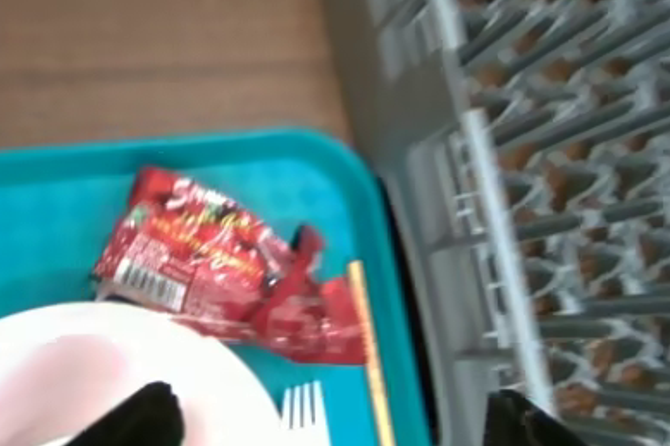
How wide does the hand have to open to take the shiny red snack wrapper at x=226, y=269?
Around 6.0 centimetres
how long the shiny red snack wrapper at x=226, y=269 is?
Around 11.8 centimetres
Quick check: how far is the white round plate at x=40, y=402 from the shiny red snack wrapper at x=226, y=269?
Around 10.0 centimetres
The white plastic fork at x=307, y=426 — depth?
Around 28.3 centimetres
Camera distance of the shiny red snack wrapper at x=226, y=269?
Around 27.3 centimetres
